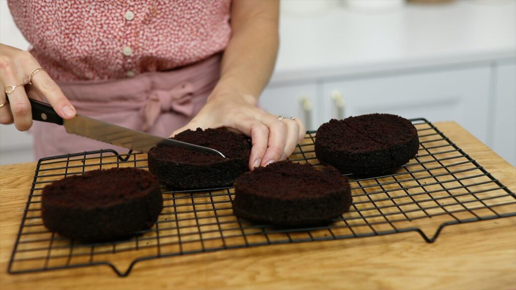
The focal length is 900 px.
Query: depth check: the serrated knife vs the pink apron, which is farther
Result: the pink apron
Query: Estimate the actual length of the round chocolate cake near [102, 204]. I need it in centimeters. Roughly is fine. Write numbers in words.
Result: fifteen centimetres
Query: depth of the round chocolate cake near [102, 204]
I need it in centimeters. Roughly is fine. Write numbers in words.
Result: one hundred eight centimetres
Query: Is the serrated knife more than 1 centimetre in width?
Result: yes
